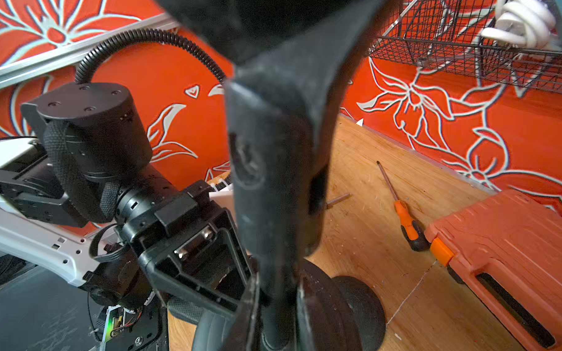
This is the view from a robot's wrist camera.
farther one between the point at (x=436, y=7) and the point at (x=135, y=153) = the point at (x=436, y=7)
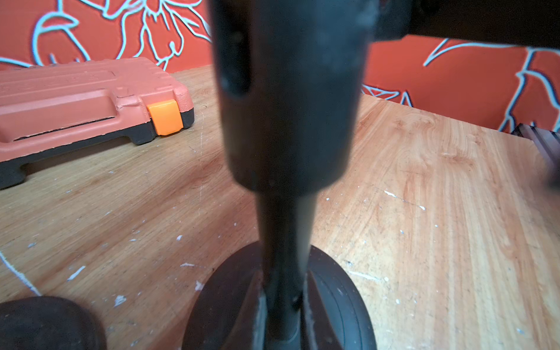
farther one between the point at (x=513, y=240) and the point at (x=506, y=115) = the point at (x=506, y=115)
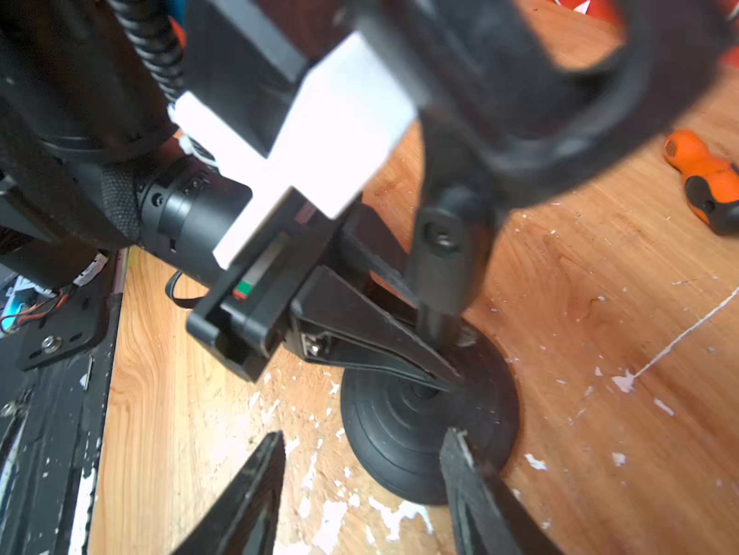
farther one between the point at (x=595, y=401) and the point at (x=201, y=44) = the point at (x=595, y=401)
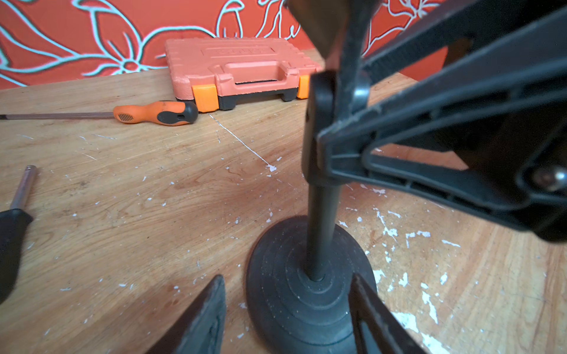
farther one between the point at (x=304, y=318) and the point at (x=294, y=60) = the point at (x=294, y=60)
